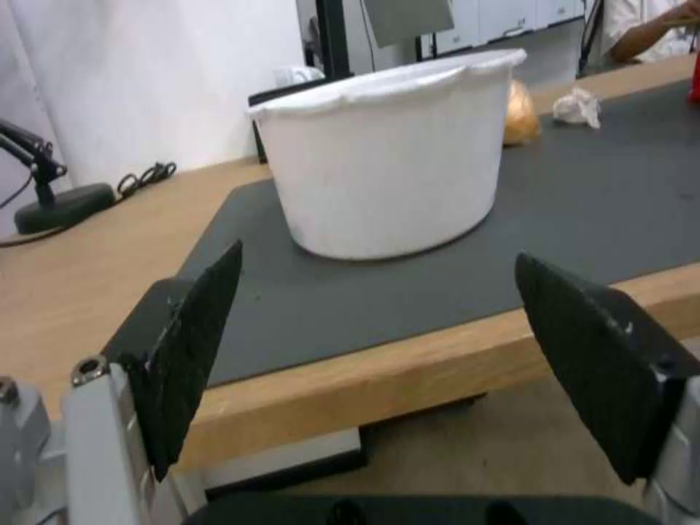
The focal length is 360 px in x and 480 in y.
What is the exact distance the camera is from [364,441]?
115.8cm

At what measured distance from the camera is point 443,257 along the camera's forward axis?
0.270 meters

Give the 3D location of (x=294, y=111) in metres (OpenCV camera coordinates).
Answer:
(-0.034, -0.073, 0.226)

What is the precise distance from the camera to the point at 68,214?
562 mm

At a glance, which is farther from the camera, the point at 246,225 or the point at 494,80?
the point at 246,225

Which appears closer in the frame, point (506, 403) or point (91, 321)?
point (91, 321)

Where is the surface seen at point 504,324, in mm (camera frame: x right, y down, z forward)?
(90, 26, 205)

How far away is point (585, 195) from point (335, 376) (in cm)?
25.1

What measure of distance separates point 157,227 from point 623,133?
58.2 cm

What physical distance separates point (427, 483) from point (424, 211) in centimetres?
93.4

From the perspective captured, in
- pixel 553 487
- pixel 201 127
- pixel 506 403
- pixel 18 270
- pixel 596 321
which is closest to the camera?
pixel 596 321

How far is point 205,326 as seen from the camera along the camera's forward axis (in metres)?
0.103

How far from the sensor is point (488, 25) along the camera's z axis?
8.697 feet

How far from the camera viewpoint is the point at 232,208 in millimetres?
467

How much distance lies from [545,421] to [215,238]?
1.121 meters

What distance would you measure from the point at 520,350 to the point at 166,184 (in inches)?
27.07

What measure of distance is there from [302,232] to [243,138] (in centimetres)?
55.8

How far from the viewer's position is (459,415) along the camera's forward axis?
1.183 metres

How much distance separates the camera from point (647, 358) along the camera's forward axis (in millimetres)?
75

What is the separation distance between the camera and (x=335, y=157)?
0.236 meters

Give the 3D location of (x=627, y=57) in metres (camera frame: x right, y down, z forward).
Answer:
(1.328, -0.740, 1.687)

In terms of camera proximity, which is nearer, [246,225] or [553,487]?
[246,225]

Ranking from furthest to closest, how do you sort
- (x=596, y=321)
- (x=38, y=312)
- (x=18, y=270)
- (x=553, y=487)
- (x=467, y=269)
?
(x=553, y=487)
(x=18, y=270)
(x=38, y=312)
(x=467, y=269)
(x=596, y=321)
